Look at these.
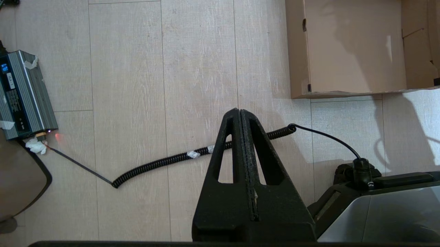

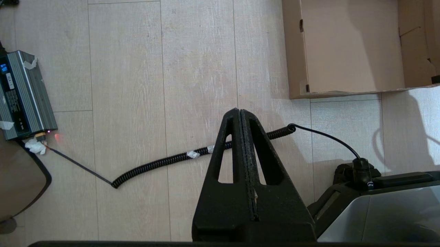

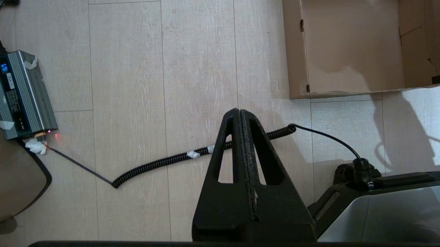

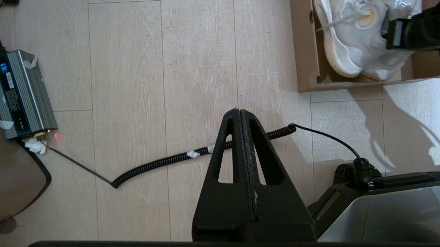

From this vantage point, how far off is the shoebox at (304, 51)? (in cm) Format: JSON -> {"result_cm": 58.7}
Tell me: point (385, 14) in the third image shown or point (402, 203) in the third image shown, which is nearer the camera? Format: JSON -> {"result": "point (402, 203) in the third image shown"}
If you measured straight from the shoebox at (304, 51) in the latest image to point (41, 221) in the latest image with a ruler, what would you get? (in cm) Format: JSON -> {"result_cm": 87.7}
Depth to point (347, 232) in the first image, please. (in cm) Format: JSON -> {"result_cm": 38.9}
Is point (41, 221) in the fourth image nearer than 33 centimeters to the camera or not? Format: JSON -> {"result": false}
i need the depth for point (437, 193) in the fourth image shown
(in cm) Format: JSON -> {"result_cm": 39.5}
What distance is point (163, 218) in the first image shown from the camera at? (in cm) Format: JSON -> {"result_cm": 63.7}
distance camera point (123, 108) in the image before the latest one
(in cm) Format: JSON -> {"result_cm": 64.3}
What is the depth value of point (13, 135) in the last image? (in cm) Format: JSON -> {"result_cm": 59.2}
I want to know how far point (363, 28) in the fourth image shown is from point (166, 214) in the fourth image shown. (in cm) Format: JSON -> {"result_cm": 68.8}
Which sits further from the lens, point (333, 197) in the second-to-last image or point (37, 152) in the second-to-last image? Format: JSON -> {"result": "point (37, 152) in the second-to-last image"}
